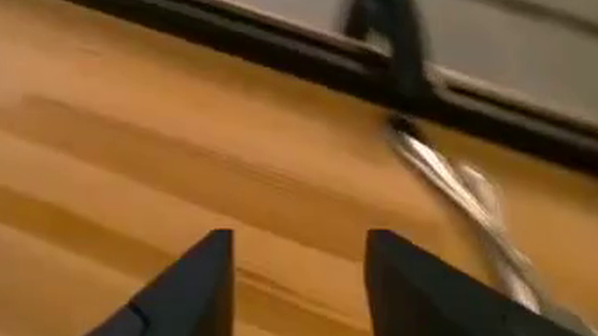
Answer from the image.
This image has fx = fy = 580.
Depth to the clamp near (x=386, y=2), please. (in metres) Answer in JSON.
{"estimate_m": 0.309}

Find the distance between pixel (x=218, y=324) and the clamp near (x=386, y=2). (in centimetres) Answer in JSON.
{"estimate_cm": 25.8}

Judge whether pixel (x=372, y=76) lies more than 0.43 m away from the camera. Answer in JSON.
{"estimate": false}

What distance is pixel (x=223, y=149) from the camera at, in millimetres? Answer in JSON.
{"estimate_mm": 290}

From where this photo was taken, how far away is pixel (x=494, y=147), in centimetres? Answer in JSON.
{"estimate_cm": 31.9}

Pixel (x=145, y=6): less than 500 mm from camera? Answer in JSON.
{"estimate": true}

